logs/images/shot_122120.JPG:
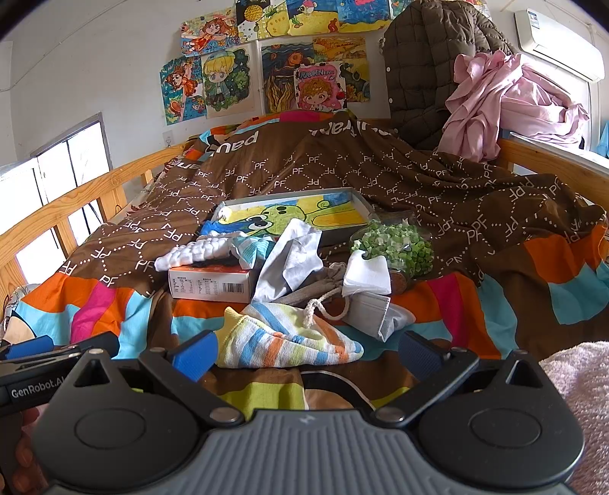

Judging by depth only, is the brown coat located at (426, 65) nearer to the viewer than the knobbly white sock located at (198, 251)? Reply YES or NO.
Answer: NO.
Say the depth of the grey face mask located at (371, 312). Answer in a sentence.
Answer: The depth is 30.3 cm.
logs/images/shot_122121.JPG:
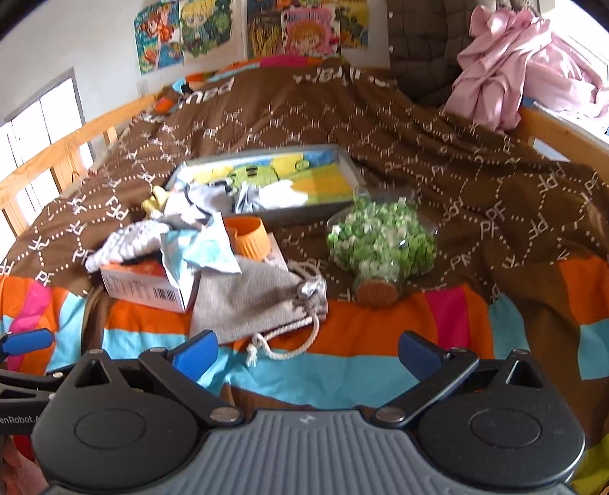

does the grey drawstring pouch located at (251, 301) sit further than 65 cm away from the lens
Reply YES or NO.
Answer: NO.
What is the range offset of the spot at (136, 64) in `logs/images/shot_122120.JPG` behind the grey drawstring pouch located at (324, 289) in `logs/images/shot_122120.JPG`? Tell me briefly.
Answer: Looks like 71.1 cm.
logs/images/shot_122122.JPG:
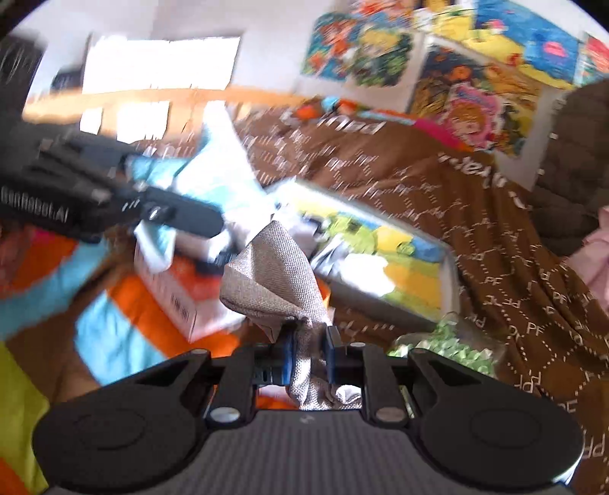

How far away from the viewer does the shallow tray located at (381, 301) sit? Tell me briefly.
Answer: Approximately 32.4 cm.
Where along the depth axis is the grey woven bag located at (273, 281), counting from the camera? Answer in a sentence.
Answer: That's 13.9 cm.
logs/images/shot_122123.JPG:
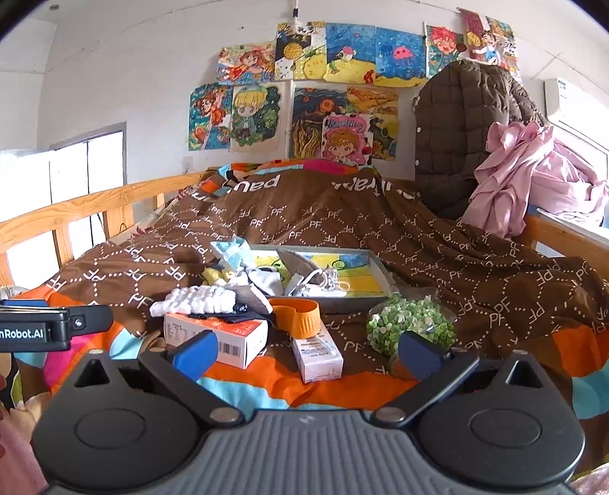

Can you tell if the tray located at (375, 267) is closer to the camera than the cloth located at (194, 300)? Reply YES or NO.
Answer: NO.
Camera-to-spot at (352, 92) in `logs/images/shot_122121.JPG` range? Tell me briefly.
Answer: Somewhere near 66.1 cm.
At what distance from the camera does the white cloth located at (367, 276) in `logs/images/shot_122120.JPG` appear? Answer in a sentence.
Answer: It's 35.3 cm away.
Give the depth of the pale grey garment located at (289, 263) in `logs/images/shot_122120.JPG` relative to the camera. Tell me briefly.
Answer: 37.1 cm.
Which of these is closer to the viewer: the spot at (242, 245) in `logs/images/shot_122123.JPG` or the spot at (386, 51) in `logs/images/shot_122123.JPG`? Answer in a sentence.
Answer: That would be the spot at (242, 245) in `logs/images/shot_122123.JPG`.
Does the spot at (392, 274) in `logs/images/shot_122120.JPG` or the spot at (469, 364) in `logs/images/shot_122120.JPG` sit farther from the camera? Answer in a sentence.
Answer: The more distant is the spot at (392, 274) in `logs/images/shot_122120.JPG`.
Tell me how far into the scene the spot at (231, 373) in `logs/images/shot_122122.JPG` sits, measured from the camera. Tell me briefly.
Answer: 7.3 cm from the camera.
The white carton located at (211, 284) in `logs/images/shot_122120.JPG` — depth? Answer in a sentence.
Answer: It's 39.0 cm away.
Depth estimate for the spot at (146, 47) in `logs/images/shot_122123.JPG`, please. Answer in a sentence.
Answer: It's about 113.0 cm away.
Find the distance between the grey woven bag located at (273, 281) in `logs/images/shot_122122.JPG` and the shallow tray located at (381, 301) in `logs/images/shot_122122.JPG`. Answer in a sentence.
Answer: My estimate is 21.4 cm.
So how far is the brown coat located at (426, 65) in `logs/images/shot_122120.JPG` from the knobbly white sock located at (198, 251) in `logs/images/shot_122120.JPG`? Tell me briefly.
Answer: Just about 97.8 cm.
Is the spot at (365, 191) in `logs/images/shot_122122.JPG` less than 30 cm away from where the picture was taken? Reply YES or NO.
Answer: NO.
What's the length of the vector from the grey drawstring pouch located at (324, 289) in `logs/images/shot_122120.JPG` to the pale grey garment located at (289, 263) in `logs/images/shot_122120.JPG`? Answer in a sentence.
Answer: My estimate is 5.7 cm.
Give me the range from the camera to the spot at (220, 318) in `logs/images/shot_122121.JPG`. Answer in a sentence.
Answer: It's roughly 27.8 cm from the lens.
